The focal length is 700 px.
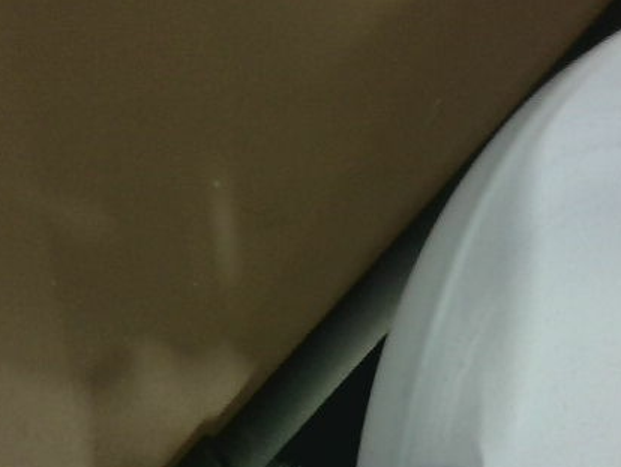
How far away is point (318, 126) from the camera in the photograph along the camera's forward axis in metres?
0.167

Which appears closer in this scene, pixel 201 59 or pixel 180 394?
pixel 201 59

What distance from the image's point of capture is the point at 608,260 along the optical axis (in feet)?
0.621

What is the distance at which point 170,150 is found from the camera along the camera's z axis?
156mm

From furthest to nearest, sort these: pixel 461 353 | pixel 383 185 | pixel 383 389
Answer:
pixel 383 185
pixel 461 353
pixel 383 389

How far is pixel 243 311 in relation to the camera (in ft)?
0.589

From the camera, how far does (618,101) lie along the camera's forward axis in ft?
0.541

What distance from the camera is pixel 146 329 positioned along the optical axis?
0.171 m

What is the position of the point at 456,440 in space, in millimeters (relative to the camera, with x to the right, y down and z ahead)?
(34, 49, 161)

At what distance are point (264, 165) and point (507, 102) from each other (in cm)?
6.8

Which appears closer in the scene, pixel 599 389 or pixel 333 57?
pixel 333 57

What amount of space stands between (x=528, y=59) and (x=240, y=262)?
9.1 cm

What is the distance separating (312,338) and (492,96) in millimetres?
79

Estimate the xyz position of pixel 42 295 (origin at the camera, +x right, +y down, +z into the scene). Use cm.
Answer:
(-5.9, 1.4, 15.9)

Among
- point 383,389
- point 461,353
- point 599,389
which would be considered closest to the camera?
point 383,389

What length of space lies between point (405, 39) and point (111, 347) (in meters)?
0.101

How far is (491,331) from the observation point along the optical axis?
170mm

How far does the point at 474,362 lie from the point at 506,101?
0.228 ft

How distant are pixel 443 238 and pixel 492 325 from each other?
3.6cm

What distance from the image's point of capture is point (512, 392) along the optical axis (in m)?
0.182

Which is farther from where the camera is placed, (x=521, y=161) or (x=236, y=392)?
(x=236, y=392)

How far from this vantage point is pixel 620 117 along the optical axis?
0.552 ft

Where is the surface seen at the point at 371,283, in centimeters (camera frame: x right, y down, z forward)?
(1.6, 1.3, 18.1)
